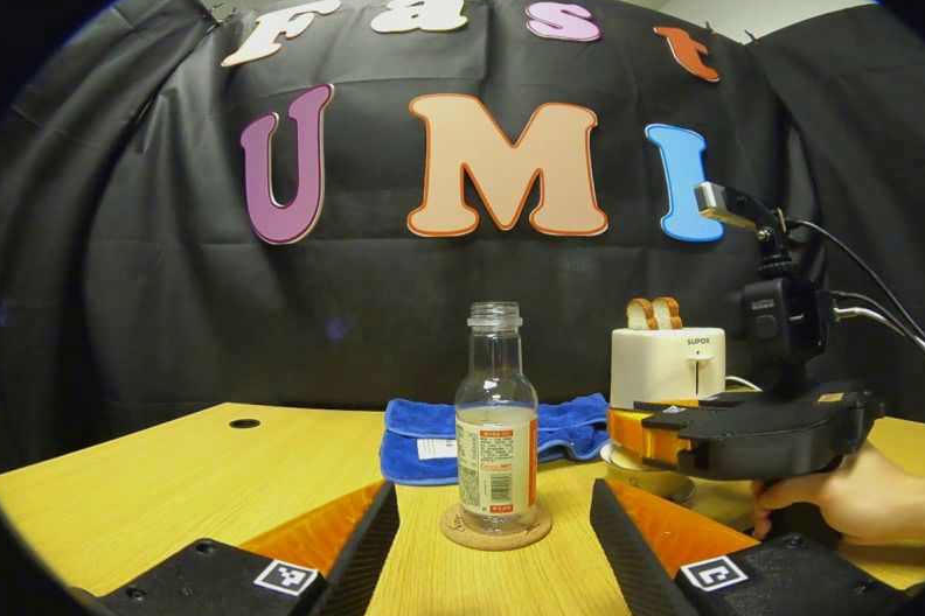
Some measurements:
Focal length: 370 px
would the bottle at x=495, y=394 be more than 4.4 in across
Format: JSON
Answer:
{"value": false}
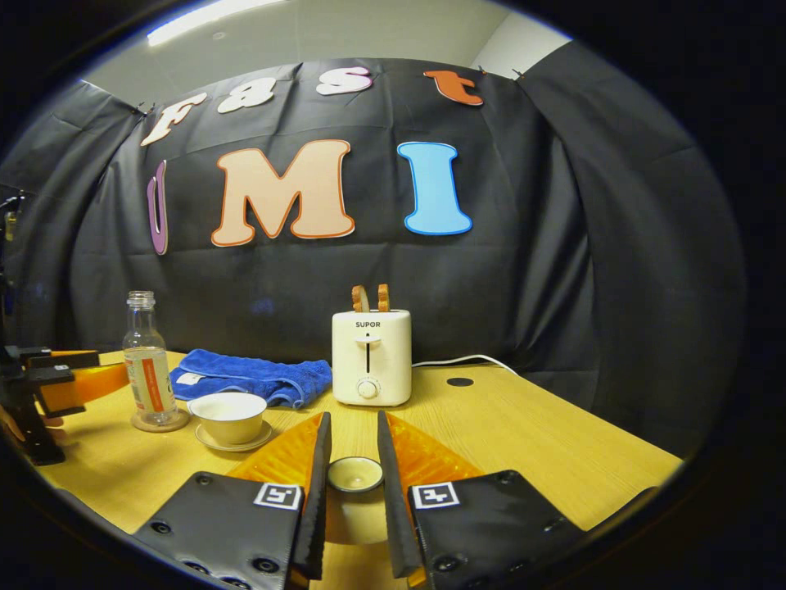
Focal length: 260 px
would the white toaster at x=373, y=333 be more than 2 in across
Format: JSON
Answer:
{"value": true}
